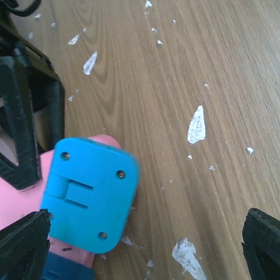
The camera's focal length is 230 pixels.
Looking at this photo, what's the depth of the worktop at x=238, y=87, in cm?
16.3 cm
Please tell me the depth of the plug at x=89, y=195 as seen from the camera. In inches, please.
5.4 in
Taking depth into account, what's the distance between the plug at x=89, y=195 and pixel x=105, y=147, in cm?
3.1 cm
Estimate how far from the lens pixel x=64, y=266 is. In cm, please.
15.3 cm
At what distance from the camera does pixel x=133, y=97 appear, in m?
0.195 m
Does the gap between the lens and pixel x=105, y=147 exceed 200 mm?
No
